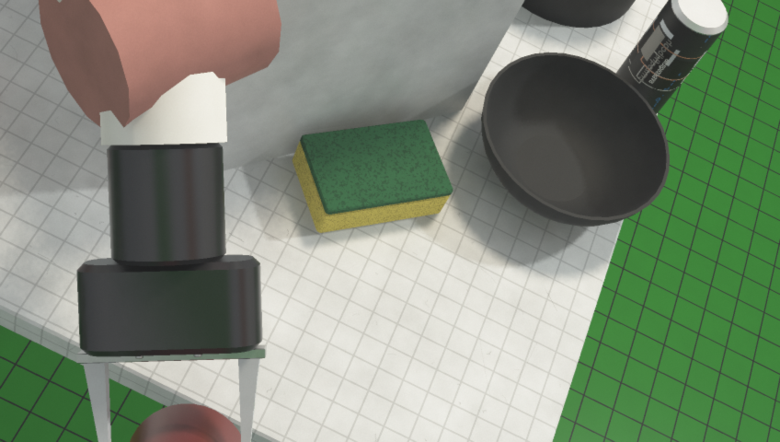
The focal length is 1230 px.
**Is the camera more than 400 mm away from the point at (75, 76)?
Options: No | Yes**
Yes

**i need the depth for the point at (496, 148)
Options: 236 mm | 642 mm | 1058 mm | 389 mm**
1058 mm

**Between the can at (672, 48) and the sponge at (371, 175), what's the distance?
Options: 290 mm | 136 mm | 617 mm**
290 mm

